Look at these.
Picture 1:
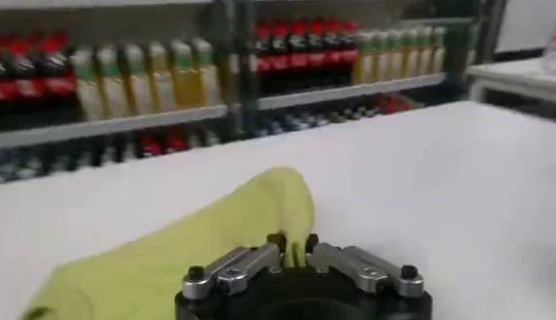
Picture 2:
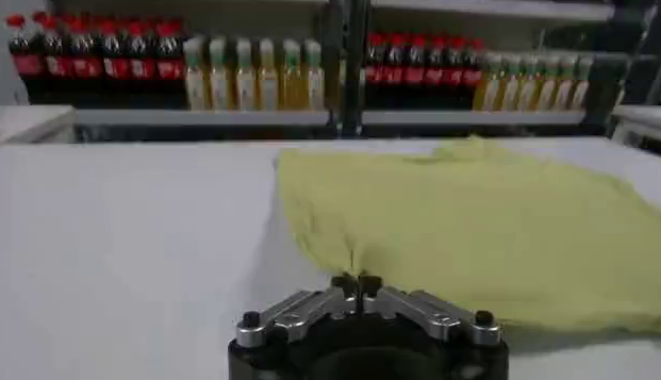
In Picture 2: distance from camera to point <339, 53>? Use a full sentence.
Point <339, 53> appears at a camera distance of 1012 mm.
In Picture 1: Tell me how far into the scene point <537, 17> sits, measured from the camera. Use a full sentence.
Point <537, 17> has a depth from the camera of 2299 mm.
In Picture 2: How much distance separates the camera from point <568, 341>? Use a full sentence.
In camera coordinates, point <568, 341> has a depth of 253 mm.
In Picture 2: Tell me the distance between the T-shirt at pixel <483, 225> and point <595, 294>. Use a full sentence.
The T-shirt at pixel <483, 225> and point <595, 294> are 129 mm apart.
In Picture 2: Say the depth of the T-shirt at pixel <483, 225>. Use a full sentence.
The distance between the lens and the T-shirt at pixel <483, 225> is 406 mm.
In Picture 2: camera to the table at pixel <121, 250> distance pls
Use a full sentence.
From where the picture was taken, the table at pixel <121, 250> is about 330 mm away.
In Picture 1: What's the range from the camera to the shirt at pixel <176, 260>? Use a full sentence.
From the lens, the shirt at pixel <176, 260> is about 333 mm away.
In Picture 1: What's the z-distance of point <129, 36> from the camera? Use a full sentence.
The photo places point <129, 36> at a depth of 1185 mm.
